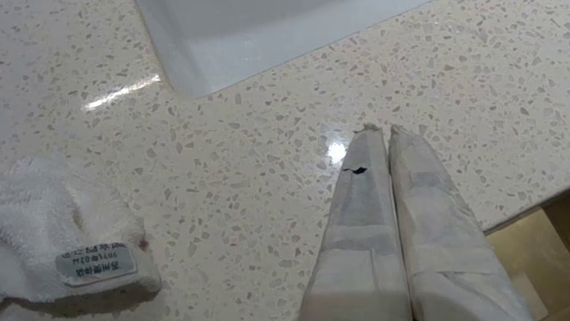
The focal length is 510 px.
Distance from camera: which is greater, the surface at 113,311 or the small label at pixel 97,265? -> the surface at 113,311
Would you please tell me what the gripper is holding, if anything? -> Nothing.
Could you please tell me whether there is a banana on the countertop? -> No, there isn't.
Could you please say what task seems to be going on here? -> The task isn't clear, but the gripper is over a speckled countertop with a white cloth and a pale tray-like object nearby.
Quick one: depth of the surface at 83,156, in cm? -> 26.7 cm
